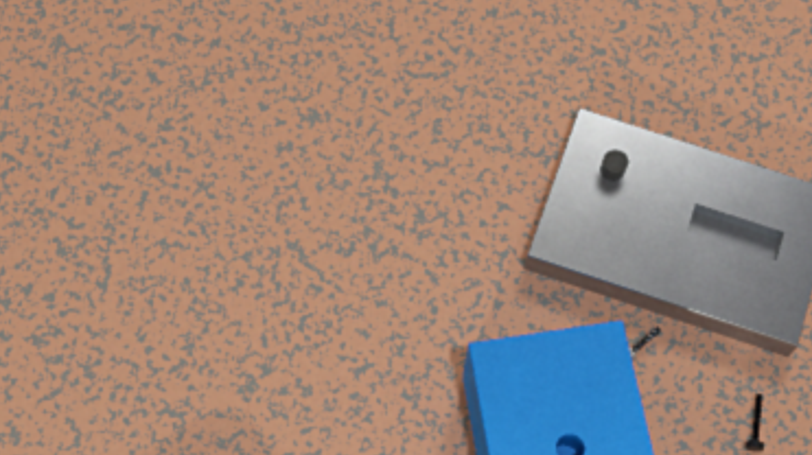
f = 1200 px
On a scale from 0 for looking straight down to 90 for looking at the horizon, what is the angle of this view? about 25°
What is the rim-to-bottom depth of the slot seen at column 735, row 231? about 0.007 meters
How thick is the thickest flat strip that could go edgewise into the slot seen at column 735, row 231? about 0.014 meters
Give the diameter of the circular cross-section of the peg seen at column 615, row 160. about 0.011 meters
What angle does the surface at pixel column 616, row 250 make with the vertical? about 90°
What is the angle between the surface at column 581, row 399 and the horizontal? about 0°
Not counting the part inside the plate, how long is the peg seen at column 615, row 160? about 0.008 meters
